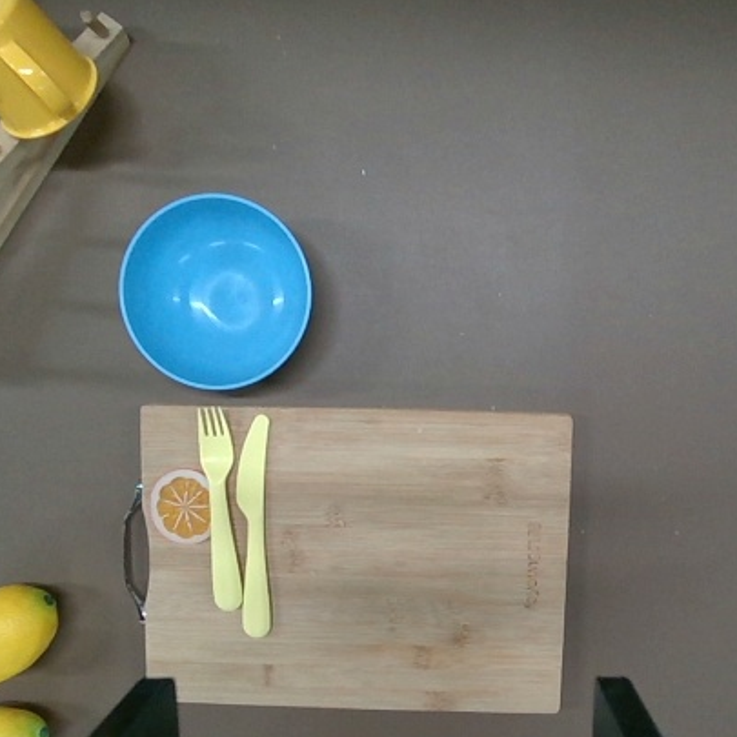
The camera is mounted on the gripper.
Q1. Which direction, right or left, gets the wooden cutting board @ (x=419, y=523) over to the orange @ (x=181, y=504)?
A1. left

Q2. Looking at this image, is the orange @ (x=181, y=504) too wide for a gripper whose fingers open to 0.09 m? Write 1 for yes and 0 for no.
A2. 0

